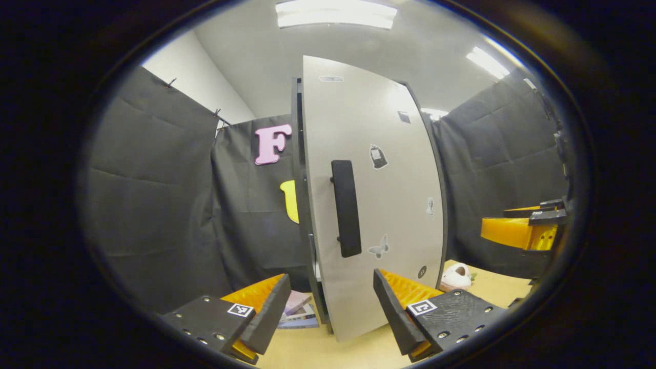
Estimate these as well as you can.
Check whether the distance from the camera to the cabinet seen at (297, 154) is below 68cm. Yep.
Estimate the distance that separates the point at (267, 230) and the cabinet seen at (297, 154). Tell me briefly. About 74.3cm.
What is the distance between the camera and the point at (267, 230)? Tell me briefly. It's about 93.2cm away.
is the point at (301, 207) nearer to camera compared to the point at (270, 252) Yep.
